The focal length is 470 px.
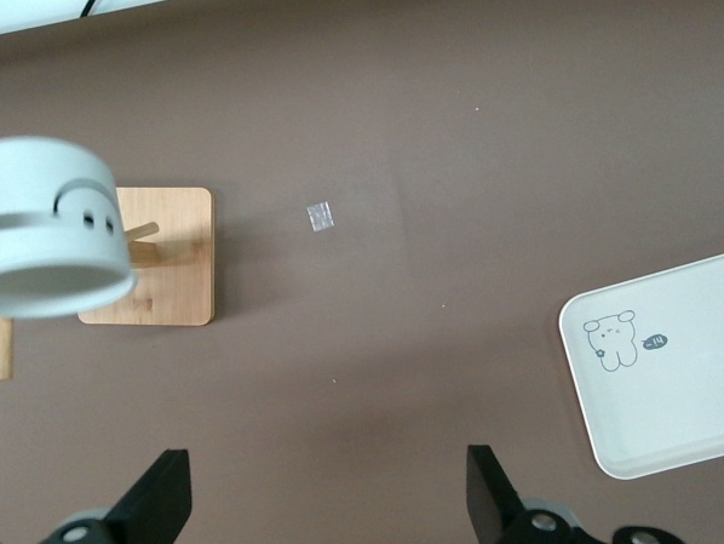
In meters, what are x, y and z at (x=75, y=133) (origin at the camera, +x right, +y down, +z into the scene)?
(-0.340, -0.164, 0.555)

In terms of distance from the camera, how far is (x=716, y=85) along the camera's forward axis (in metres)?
0.528

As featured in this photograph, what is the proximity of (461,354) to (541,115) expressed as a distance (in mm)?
287

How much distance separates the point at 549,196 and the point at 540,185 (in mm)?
16

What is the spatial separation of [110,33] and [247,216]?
27.2 centimetres

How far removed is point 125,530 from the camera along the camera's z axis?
111 mm

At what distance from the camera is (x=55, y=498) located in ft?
1.819

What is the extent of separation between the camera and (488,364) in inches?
21.10

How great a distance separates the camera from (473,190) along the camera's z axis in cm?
53.7

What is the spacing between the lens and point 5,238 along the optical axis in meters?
0.255

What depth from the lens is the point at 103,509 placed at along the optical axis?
55.2cm

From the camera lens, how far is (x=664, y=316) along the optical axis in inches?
20.76

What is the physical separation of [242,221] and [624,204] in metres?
0.437

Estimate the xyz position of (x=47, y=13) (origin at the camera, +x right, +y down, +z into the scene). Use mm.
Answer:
(-373, -306, 558)

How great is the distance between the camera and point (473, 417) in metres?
0.536

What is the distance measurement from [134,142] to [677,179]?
2.057 ft

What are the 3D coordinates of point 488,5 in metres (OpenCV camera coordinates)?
(0.145, -0.305, 0.538)

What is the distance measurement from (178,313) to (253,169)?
18.9cm
